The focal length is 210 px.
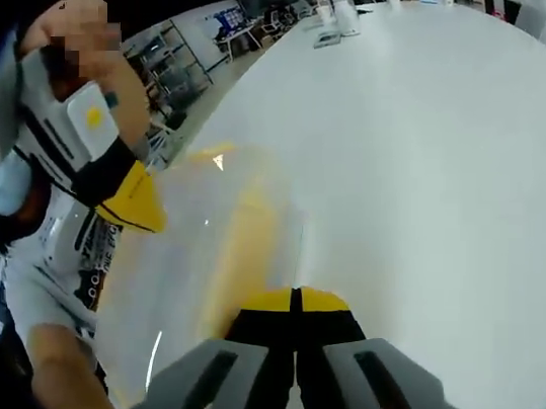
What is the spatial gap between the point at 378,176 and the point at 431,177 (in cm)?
4.7

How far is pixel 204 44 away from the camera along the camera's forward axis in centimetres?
391.8

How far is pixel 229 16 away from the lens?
373.4 centimetres

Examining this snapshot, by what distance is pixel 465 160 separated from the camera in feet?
0.42

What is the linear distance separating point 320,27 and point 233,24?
5.09m

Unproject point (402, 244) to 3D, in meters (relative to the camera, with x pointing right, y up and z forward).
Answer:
(0.089, -0.029, 0.127)

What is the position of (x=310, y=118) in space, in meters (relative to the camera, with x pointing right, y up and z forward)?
(0.047, 0.111, 0.258)

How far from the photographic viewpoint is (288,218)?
0.612 feet

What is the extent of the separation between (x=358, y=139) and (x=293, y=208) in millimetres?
99

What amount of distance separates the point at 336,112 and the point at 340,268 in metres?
0.19

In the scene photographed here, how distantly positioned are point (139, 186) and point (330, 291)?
13.4 cm

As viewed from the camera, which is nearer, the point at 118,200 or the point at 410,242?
the point at 118,200

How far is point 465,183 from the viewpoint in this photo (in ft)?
0.39

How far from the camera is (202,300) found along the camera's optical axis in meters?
0.18

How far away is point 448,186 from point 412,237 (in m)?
0.06

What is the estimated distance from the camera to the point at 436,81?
196 mm

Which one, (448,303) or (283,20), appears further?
(283,20)

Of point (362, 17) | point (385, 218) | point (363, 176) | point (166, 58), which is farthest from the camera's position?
point (166, 58)

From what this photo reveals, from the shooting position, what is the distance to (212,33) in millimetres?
3977

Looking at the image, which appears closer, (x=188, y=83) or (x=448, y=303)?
(x=448, y=303)

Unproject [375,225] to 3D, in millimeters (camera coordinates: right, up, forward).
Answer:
(75, -16, 145)

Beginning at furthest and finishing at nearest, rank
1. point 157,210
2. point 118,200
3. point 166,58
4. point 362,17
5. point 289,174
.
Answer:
point 166,58 → point 362,17 → point 289,174 → point 157,210 → point 118,200

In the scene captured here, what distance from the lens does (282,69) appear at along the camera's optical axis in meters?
0.44
